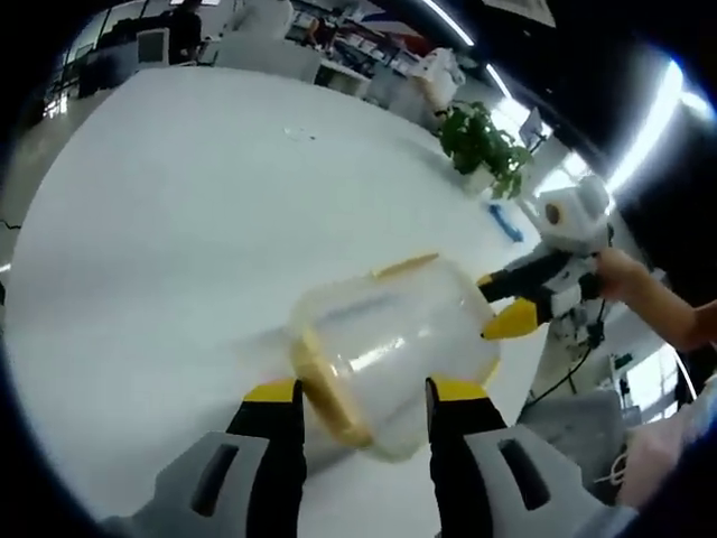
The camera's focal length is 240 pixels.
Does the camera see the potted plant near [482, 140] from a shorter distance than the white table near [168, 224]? Nope.
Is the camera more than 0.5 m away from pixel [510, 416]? Nope.
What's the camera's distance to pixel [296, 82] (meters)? It's roughly 0.685 m from the lens.
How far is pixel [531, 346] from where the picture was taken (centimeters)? Close to 38.3 cm.
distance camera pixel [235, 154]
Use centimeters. It's about 26.8 cm away.
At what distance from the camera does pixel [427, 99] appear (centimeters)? 112.3 cm, roughly.
